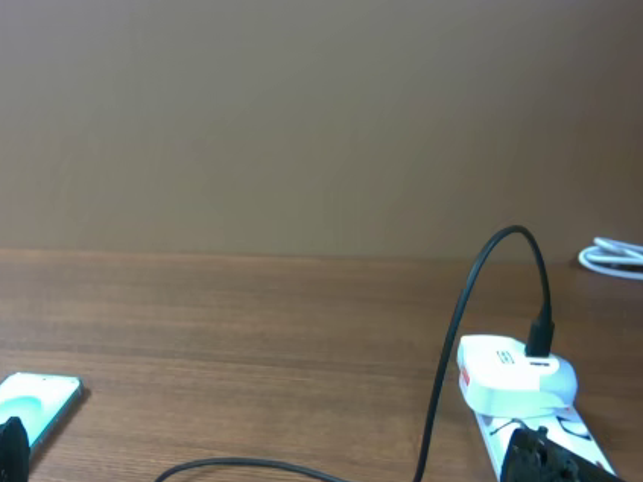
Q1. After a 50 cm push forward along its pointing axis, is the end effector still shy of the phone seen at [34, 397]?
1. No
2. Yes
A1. 1

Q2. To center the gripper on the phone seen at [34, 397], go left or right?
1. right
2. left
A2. 2

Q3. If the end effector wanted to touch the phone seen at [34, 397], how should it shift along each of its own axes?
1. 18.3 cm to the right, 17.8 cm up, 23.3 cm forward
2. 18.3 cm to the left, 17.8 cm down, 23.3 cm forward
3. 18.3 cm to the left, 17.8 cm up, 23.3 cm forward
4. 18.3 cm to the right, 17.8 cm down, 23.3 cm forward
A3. 2

